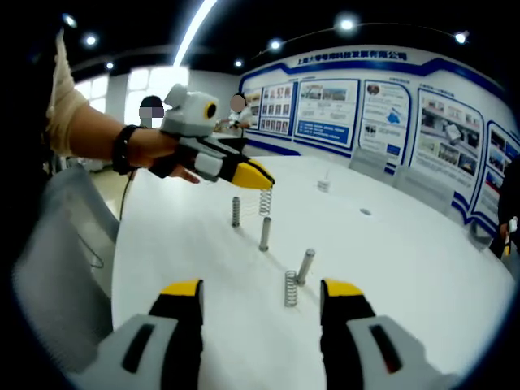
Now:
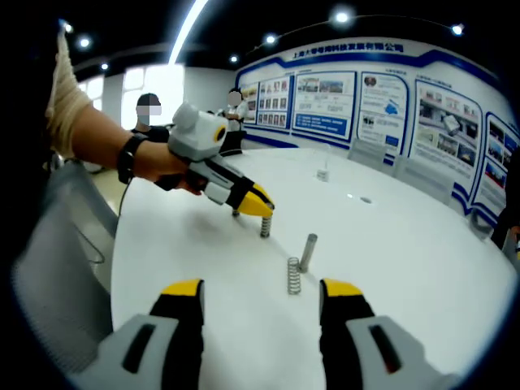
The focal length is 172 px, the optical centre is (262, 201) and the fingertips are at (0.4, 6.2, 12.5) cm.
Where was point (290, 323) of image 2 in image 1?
[286, 334]
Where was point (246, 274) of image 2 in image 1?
[244, 285]
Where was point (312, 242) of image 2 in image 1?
[310, 257]
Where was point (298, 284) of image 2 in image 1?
[295, 296]
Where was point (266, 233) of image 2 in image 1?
[265, 246]
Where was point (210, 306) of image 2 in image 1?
[209, 308]
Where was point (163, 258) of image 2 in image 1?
[164, 264]
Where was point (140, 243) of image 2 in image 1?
[141, 247]
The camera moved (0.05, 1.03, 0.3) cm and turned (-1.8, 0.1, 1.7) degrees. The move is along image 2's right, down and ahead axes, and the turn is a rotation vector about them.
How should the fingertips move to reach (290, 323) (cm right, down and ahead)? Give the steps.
In image 1: (286, 334)
Lens distortion: too large to triangulate
Depth by eye ≈ 14.1 cm
Right of the camera ≈ 2.8 cm
Down from the camera ≈ 12.6 cm
From the fingertips = (right, down, depth) − fingertips = (2.8, 12.6, 14.1) − (0.4, 6.2, 12.5) = (2.4, 6.4, 1.6) cm
Is that point where the fingertips would close? no
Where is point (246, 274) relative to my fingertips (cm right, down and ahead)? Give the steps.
In image 1: (244, 285)
Lens distortion: small
Corrected for the turn = (244, 285) rotated by (1.8, -0.1, -1.7) degrees = (246, 279)
Shift in y = 279 − 274 = 5 px, too small to triangulate
Depth by eye ≈ 20.0 cm
Right of the camera ≈ -2.0 cm
Down from the camera ≈ 9.1 cm
From the fingertips = (right, down, depth) − fingertips = (-2.0, 9.1, 20.0) − (0.4, 6.2, 12.5) = (-2.4, 2.9, 7.5) cm
Is that point where the fingertips would close? no
